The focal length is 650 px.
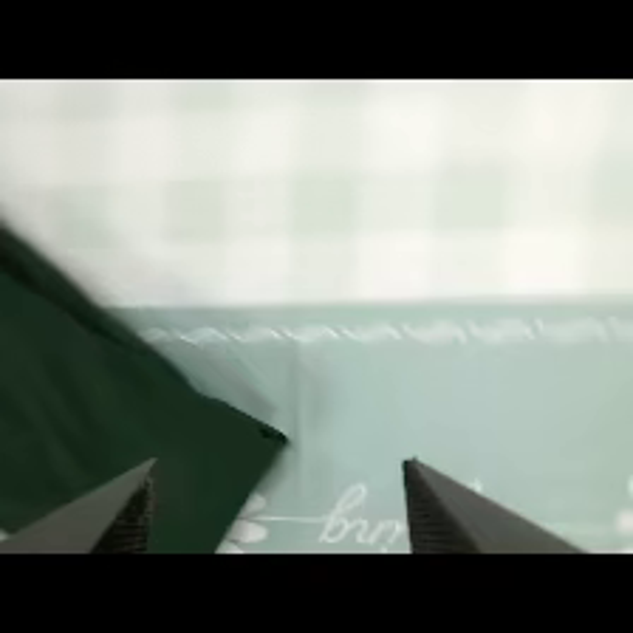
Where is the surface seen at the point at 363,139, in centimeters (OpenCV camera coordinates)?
(5.0, -12.0, 36.6)

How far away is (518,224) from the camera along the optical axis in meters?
0.349

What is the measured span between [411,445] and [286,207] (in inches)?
6.24

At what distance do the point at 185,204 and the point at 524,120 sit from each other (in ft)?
0.652

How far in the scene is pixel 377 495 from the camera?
1.284 ft

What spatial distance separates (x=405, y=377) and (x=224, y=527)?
14.6 centimetres

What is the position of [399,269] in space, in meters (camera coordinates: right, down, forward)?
(0.072, -0.047, 0.371)

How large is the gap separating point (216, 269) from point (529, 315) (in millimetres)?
185

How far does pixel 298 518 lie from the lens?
0.409 meters

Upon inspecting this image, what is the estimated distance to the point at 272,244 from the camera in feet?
1.279

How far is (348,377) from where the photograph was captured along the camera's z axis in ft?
1.271

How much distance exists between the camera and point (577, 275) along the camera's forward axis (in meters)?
0.344

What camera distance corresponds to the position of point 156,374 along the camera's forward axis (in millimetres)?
412

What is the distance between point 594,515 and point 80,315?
330 mm

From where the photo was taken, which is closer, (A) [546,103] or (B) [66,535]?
(B) [66,535]

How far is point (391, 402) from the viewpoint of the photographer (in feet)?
1.253

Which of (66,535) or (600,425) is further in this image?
(600,425)

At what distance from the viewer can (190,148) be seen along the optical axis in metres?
0.396

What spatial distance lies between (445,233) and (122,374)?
0.703 ft

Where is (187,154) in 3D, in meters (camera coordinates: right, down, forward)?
(-0.053, -0.121, 0.397)
